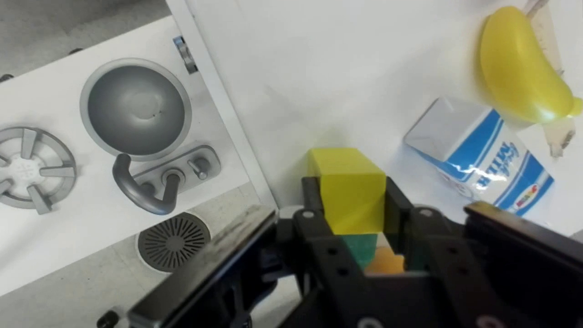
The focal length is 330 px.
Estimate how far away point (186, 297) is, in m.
0.09
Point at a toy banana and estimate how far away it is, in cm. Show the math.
Pixel: (519, 66)
Edge pixels: (483, 23), (547, 121)
Span in pixels = sqrt((547 - 483)^2 + (121 - 23)^2) = 117 px
Actual span ≈ 7.5 cm
Distance from the camera = focal length * actual span / span in pixels = 330 * 7.5 / 117 = 21.2 cm
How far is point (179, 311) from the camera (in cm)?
8.1
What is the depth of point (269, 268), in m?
0.12
